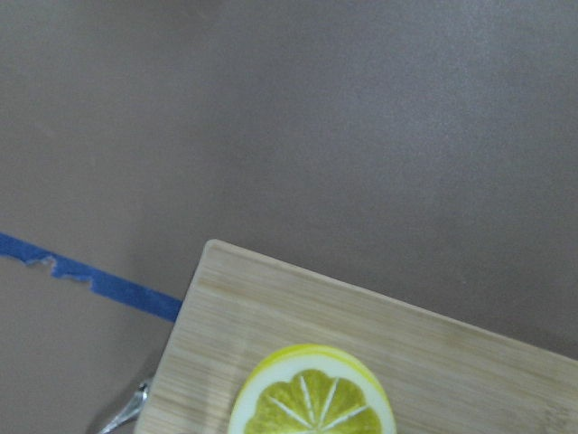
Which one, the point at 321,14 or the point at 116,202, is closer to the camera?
the point at 116,202

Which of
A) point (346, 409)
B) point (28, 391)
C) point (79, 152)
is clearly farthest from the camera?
point (79, 152)

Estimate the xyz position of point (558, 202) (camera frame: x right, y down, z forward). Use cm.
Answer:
(13.0, -0.6, 20.1)

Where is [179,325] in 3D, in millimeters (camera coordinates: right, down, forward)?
(-46, 45, 172)

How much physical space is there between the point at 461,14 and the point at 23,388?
27.9 centimetres

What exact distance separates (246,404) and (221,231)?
7.7cm

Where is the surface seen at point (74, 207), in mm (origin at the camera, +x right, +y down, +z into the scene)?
(-102, -4, 198)

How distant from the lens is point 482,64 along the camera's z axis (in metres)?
0.215

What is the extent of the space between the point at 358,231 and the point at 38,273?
149mm

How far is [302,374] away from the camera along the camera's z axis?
153 mm

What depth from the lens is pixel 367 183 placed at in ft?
0.663

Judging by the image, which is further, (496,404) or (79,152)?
(79,152)

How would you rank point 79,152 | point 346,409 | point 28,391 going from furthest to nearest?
point 79,152, point 28,391, point 346,409

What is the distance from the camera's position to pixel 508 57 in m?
0.216

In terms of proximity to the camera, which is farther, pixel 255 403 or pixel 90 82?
pixel 90 82

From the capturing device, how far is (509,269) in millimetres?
195

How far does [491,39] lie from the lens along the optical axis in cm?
21.8

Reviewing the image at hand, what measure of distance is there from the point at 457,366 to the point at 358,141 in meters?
0.110

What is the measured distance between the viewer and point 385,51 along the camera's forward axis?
0.216 m

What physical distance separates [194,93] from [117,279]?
9.8 centimetres

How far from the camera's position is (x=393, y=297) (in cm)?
19.2

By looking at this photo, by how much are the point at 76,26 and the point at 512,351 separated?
0.258 meters

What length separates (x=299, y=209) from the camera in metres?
0.199
